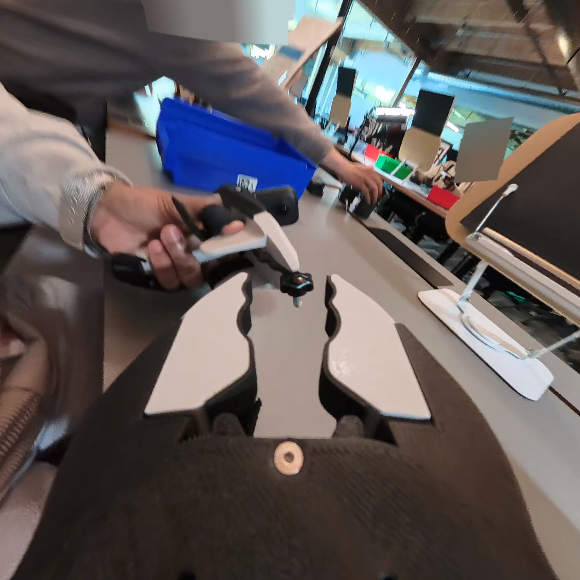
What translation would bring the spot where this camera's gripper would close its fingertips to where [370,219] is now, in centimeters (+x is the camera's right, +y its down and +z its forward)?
(25.4, -21.6, 62.0)

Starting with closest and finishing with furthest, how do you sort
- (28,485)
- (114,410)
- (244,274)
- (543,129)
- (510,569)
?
(510,569) < (114,410) < (244,274) < (28,485) < (543,129)

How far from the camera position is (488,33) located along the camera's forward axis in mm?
4664

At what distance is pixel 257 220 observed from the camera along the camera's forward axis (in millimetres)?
181

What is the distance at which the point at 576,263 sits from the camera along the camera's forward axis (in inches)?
12.08

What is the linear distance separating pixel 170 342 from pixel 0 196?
26.9 centimetres

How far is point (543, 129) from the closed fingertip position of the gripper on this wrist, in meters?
0.511

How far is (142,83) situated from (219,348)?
78.7cm

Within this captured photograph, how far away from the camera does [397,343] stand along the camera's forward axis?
0.085 m

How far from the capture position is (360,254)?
52.2cm

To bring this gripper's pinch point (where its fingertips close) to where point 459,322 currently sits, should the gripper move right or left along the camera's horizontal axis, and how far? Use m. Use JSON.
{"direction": "right", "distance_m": 0.311}

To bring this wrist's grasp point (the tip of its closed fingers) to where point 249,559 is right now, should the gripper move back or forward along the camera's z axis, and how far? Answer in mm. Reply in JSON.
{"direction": "back", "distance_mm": 107}

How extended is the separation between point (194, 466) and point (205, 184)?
0.492 m

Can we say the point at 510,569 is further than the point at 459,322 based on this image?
No

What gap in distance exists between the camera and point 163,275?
0.199 m

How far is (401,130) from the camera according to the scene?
261.5cm

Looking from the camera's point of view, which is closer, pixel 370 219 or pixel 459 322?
pixel 459 322

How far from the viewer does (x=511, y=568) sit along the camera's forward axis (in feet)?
0.125

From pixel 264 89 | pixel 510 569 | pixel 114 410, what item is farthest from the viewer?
pixel 264 89

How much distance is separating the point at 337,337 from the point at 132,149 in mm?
595

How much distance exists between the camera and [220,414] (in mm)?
61

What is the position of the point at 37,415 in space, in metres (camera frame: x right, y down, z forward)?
(-0.227, 0.113, 0.219)

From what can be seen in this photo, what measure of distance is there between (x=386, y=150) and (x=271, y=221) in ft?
10.606

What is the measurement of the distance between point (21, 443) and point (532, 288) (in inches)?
23.00

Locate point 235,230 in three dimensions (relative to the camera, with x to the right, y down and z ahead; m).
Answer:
(-0.041, -0.045, 0.185)

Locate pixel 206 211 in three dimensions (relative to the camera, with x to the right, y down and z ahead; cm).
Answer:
(-6.4, -5.9, 18.5)
